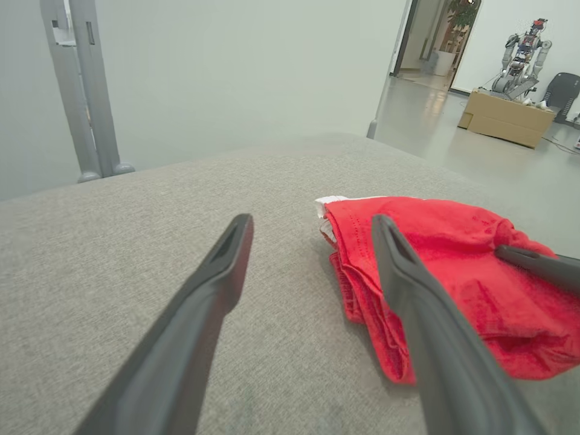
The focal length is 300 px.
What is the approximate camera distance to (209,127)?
719 mm

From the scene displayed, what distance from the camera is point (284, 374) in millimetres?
173

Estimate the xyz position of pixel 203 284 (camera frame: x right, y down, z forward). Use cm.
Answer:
(-2.2, 1.7, 7.6)

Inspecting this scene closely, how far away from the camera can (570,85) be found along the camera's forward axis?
252.1 cm

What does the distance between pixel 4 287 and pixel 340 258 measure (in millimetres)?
229

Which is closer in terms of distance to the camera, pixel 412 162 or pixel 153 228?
pixel 153 228

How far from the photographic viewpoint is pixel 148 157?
25.91 inches

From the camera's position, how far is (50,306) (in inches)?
7.48

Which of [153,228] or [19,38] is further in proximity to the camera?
[19,38]

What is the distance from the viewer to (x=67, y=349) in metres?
0.17

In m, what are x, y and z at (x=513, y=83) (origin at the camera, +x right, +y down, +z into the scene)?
(2.102, -1.263, 2.569)

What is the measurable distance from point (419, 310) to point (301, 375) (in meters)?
0.13

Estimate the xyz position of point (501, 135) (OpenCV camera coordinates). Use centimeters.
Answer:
(179.3, -70.1, 236.3)

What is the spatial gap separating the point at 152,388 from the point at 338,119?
105.7cm

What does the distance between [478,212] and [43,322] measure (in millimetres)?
317

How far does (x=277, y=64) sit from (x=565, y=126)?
11.159 ft

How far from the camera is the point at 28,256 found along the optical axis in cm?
22.3

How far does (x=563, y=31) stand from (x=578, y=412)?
12.202 ft

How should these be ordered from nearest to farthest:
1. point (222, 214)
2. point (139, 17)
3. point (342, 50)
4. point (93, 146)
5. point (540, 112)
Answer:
point (222, 214) < point (139, 17) < point (93, 146) < point (342, 50) < point (540, 112)

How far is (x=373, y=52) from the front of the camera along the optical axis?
98.4 cm

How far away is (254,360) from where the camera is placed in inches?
6.98

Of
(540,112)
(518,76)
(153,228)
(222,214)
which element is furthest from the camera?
(518,76)

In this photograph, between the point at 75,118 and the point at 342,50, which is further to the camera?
the point at 342,50
